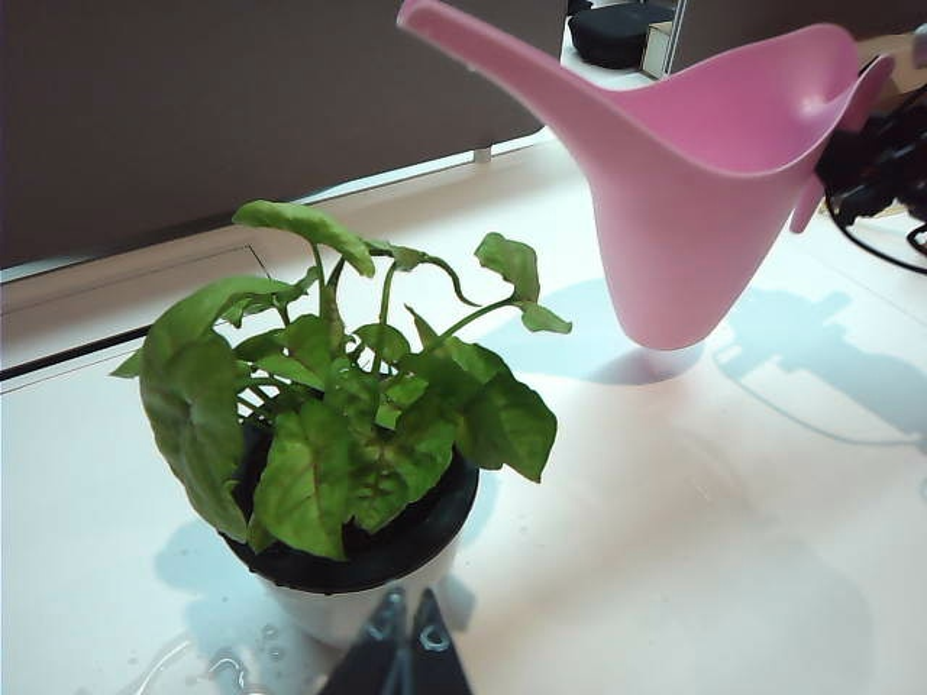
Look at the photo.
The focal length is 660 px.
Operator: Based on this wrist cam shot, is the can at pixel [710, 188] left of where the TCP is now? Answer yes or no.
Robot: no
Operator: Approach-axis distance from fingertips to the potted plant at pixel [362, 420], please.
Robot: 14.5 centimeters
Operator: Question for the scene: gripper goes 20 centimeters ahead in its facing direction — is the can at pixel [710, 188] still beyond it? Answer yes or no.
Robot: yes
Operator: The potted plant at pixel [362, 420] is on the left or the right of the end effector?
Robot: left
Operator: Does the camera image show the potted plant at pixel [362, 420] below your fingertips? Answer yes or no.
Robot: no
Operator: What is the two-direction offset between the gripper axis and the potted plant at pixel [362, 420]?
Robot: 3.6 centimeters to the left / 6.9 centimeters down
